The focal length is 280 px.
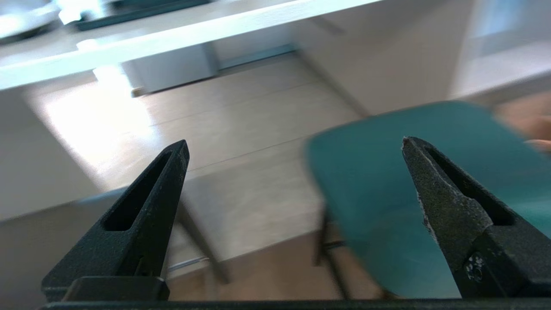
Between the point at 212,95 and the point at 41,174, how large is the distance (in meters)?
1.243

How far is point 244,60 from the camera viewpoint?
2.405m

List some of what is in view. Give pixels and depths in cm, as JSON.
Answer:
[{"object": "teal seat", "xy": [378, 172], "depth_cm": 49.6}]

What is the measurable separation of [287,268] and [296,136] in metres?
0.781

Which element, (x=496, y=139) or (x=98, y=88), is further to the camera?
(x=98, y=88)

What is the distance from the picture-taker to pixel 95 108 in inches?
85.84

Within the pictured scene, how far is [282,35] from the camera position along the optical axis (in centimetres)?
233.3

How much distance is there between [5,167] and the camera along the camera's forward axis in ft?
2.949

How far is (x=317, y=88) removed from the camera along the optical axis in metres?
1.910

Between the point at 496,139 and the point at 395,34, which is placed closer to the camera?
the point at 496,139

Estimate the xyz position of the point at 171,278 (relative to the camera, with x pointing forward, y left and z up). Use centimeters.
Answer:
(107.0, 41.4, -47.9)

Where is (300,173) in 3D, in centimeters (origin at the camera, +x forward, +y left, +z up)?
(139.1, -11.5, -8.9)

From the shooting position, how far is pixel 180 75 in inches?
88.10

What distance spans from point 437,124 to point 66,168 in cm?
140.7

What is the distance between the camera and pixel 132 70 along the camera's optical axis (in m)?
2.106

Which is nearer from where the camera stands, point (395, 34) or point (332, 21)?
point (395, 34)

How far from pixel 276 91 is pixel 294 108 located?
0.872 ft

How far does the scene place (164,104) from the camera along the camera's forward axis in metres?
2.088
